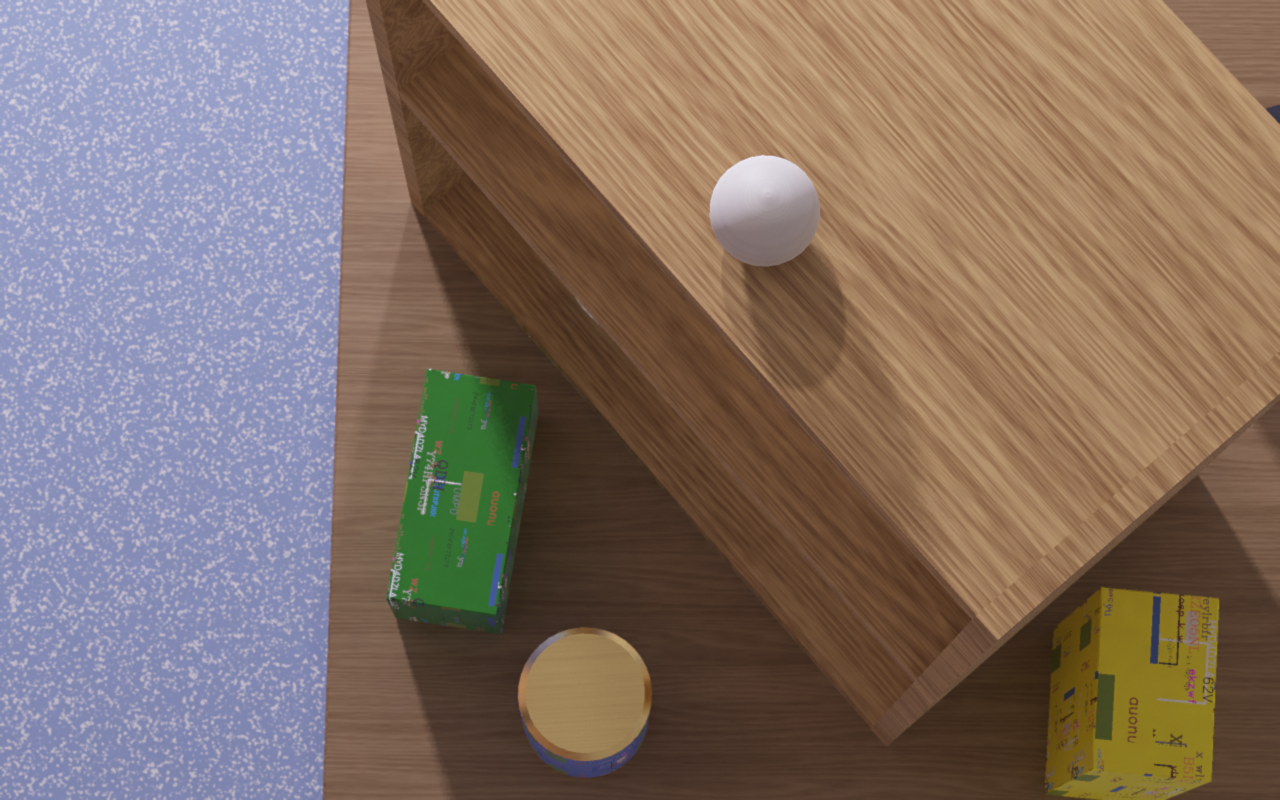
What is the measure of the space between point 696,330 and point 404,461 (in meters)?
0.29

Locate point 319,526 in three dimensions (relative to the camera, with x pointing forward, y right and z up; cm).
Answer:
(225.9, -26.7, -10.6)

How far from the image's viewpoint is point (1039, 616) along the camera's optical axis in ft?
5.31

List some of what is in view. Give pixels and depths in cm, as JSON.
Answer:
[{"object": "can", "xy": [585, 701], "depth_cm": 149.2}]

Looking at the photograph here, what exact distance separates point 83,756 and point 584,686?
0.85 metres

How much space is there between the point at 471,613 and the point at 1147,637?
1.243ft

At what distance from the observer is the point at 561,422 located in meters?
1.64

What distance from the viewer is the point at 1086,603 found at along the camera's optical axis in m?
1.51

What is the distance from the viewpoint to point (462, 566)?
1.54 metres

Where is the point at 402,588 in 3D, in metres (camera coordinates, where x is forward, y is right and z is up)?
(1.540, -0.135, -0.107)

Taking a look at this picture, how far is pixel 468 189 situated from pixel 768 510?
0.37 m

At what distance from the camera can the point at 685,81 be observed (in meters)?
1.21

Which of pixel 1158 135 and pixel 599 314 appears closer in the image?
pixel 1158 135

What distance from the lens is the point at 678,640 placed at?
1611 millimetres

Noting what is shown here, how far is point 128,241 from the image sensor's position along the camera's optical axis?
231.2 centimetres

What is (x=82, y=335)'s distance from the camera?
7.523 feet

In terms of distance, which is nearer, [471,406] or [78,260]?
[471,406]
